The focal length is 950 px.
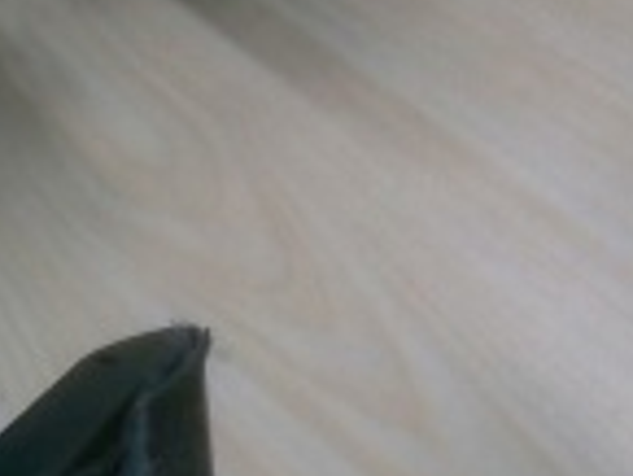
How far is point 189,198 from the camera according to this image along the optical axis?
0.225 metres

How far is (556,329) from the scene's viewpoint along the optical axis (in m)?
0.161

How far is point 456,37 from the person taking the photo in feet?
0.721

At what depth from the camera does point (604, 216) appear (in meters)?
0.172

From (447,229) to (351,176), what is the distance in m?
0.030

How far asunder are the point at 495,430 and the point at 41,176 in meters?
0.147

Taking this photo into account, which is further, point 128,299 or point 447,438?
point 128,299

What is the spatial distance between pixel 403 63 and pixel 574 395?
0.323 feet

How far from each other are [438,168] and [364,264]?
26 mm

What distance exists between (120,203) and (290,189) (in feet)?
0.152

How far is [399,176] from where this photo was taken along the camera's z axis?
20.1 cm

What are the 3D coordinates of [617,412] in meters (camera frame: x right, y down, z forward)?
(0.049, 0.028, 0.147)

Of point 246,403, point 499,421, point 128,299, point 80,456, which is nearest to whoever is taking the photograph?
point 80,456

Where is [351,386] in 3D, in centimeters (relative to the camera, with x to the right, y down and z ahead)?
(0.7, 2.7, 17.4)

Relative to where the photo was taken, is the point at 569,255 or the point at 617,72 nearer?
the point at 569,255

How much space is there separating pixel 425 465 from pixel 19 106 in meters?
0.173

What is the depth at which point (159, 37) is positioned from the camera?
271 mm

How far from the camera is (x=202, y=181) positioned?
0.742 ft

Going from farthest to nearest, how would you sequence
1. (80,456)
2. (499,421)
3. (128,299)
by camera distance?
(128,299) > (499,421) > (80,456)

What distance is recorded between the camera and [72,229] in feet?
0.776

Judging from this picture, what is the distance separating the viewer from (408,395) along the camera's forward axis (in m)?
0.167

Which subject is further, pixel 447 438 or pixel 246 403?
pixel 246 403

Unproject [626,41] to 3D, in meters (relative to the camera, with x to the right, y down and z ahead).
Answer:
(0.065, -0.042, 0.196)
